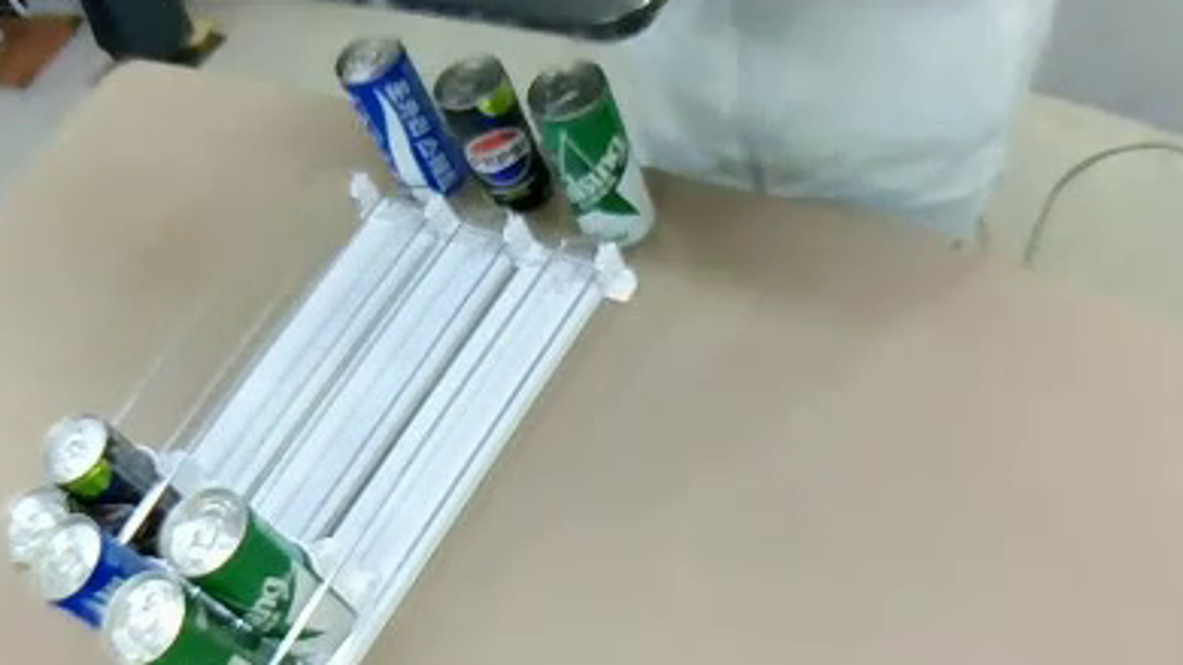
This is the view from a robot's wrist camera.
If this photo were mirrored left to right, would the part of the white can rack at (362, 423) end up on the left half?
No
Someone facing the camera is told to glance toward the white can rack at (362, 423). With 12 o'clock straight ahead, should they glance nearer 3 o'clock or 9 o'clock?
3 o'clock
